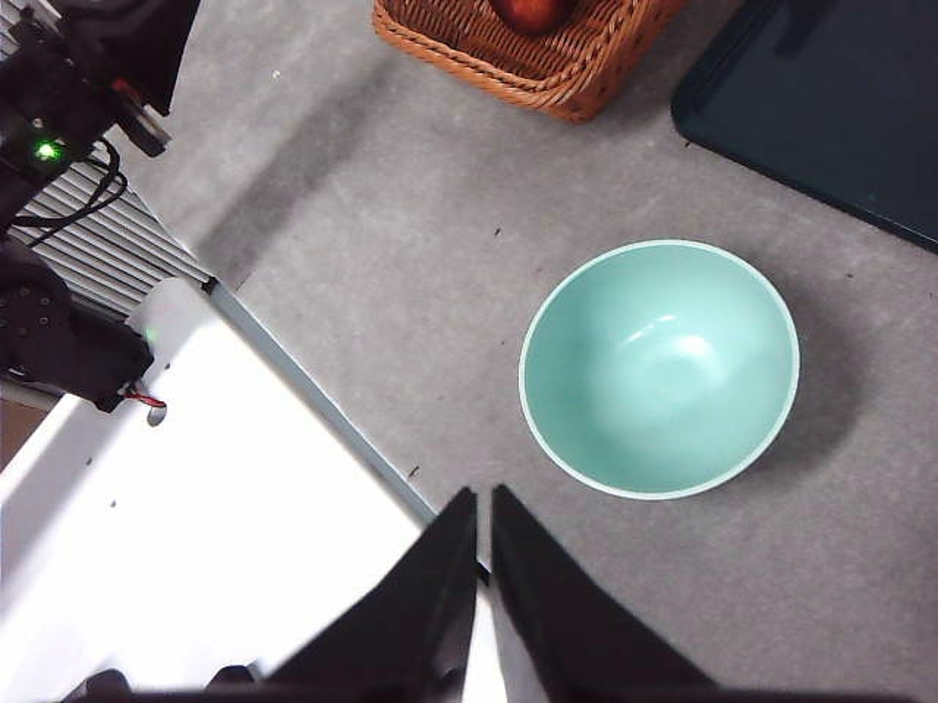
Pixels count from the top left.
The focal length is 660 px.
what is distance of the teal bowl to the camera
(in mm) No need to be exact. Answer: 338 mm
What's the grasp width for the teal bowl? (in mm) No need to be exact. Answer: 119 mm
